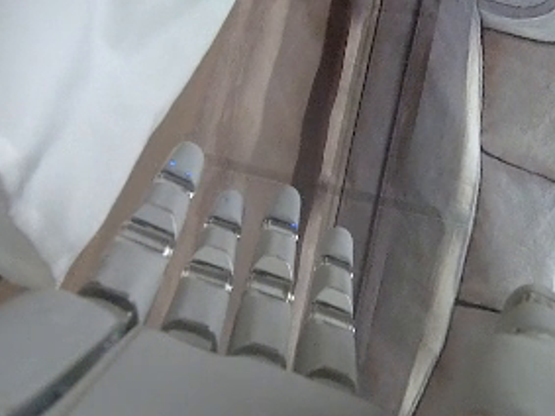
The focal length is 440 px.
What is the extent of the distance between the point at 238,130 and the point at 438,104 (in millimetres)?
264

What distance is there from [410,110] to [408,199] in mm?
107

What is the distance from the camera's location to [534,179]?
59.2cm

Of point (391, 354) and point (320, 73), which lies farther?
point (320, 73)

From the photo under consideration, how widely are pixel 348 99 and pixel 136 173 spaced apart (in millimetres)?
297

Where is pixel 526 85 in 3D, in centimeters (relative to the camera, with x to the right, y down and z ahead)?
(34.6, -15.4, 61.3)

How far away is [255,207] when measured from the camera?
1.907 feet

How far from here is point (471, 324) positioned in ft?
1.744

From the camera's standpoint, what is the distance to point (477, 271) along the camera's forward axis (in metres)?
0.538

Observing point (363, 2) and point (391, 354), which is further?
point (363, 2)

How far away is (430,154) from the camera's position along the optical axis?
56.5cm

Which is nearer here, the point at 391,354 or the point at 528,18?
the point at 391,354

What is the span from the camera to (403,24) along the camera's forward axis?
601mm

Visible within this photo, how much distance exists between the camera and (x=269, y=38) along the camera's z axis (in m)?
0.628

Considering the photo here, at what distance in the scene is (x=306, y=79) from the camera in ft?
2.004

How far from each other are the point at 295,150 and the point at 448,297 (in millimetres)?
265

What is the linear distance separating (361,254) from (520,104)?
0.296m

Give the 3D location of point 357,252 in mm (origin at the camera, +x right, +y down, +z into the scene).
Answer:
(106, 55, 563)

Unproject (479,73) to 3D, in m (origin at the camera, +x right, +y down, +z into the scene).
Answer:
(0.273, -0.164, 0.599)

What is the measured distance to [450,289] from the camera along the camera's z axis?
538 mm

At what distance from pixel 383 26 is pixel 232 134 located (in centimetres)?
24.2
